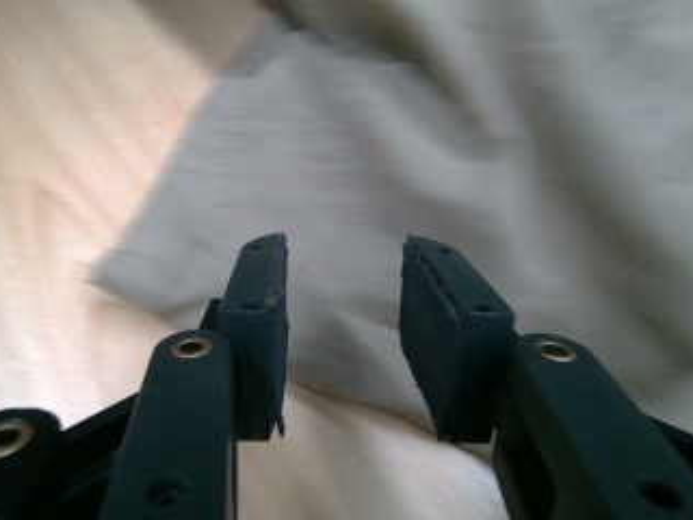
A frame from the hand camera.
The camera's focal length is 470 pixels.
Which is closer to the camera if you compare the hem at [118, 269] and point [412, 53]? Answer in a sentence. The hem at [118, 269] sits closer.
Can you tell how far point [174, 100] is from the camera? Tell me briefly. Close to 215 mm.
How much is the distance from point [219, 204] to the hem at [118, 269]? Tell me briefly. Close to 49 mm.
